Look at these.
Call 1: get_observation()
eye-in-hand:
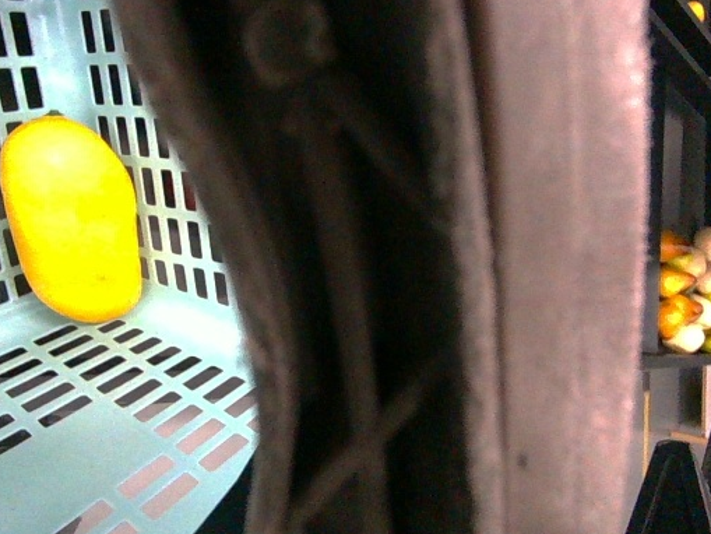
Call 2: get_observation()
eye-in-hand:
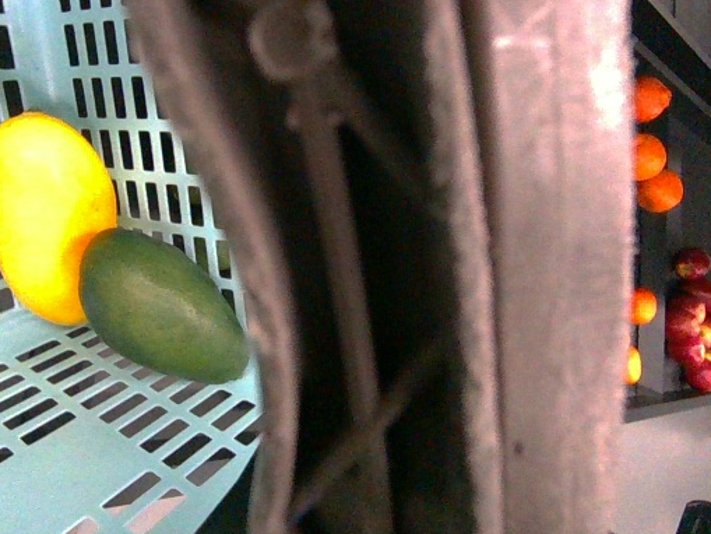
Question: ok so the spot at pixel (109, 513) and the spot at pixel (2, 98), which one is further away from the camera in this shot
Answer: the spot at pixel (2, 98)

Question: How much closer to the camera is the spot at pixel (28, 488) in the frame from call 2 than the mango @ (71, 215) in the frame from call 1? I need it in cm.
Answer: 5.1cm

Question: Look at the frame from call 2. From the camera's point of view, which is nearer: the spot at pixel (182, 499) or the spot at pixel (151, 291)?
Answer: the spot at pixel (182, 499)

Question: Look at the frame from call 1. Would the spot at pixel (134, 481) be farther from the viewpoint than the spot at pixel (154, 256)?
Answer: no

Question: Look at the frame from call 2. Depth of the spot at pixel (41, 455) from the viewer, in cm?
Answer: 22.5cm

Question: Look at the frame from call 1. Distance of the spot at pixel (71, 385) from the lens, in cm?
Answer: 25.5cm

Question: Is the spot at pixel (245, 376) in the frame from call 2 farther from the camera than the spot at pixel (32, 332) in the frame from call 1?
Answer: no

